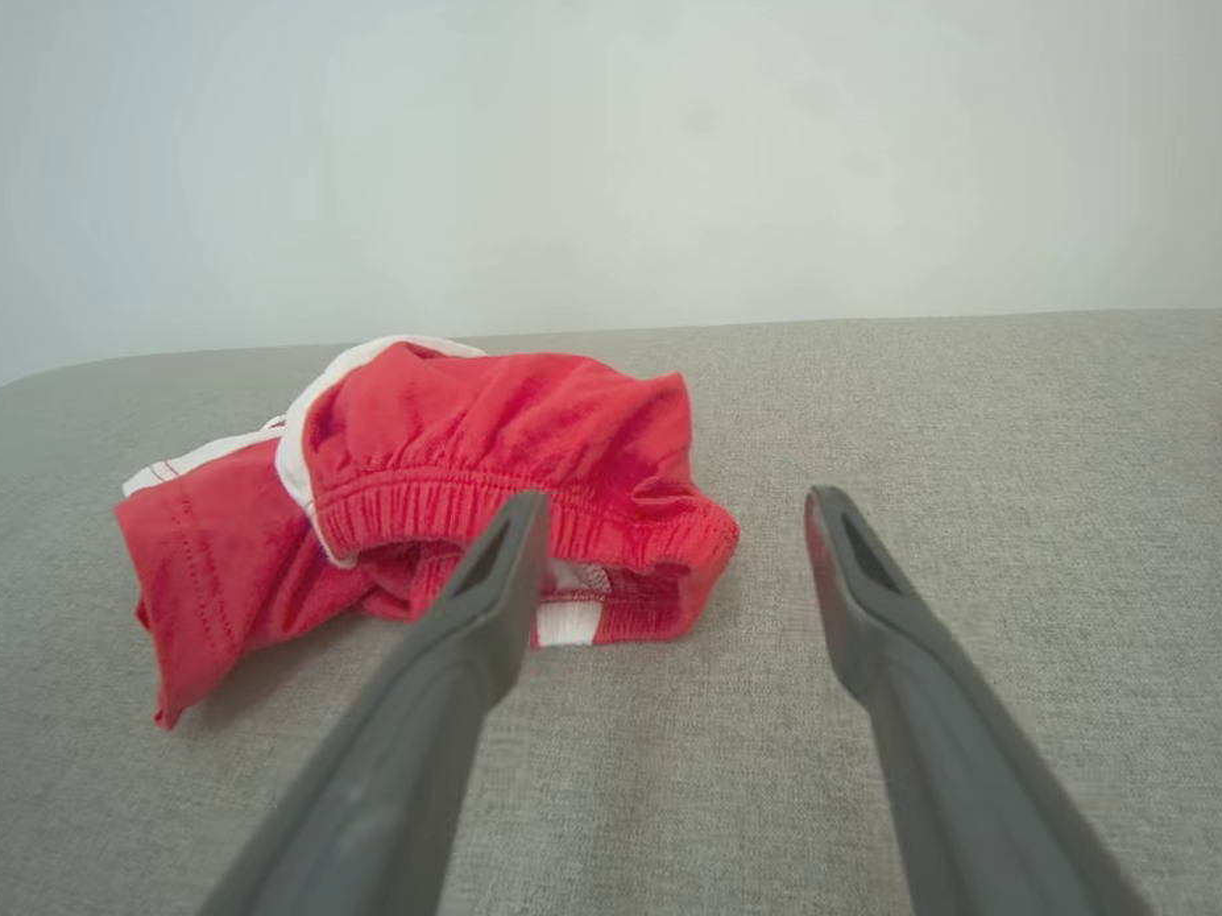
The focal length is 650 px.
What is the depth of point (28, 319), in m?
0.65
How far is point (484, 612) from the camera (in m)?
0.09
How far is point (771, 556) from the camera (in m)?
0.23
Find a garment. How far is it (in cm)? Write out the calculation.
Position in the image: (314, 515)
Edges: (132, 558), (686, 460)
Size in the image = √((686 - 132)² + (558 - 460)²) = 563 px
True size ≈ 15.9 cm
Distance = focal length · true size / size in the image = 650 · 15.9 / 563 = 18.4 cm
